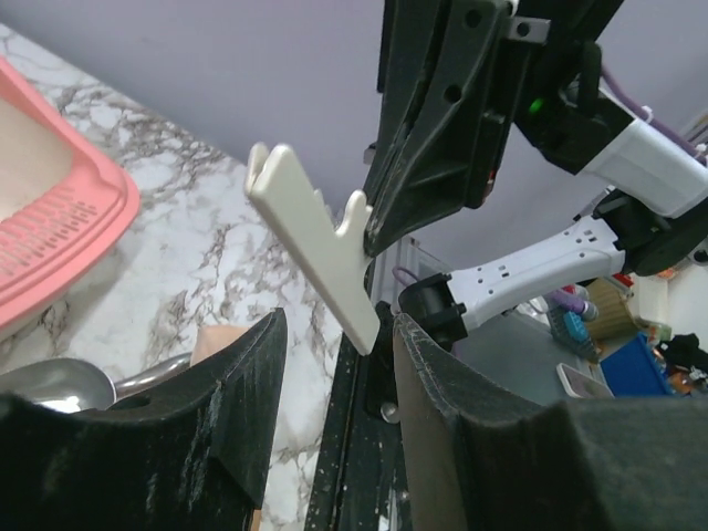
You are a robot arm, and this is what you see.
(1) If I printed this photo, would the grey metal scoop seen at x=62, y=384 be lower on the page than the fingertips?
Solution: Yes.
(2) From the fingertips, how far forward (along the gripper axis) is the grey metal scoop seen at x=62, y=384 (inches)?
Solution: The grey metal scoop seen at x=62, y=384 is 3.1 inches ahead.
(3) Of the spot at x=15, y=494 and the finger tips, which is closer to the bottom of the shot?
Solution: The spot at x=15, y=494 is closer to the bottom edge than the finger tips.
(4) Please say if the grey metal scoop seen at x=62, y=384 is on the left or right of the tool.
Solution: Left, no doubt.
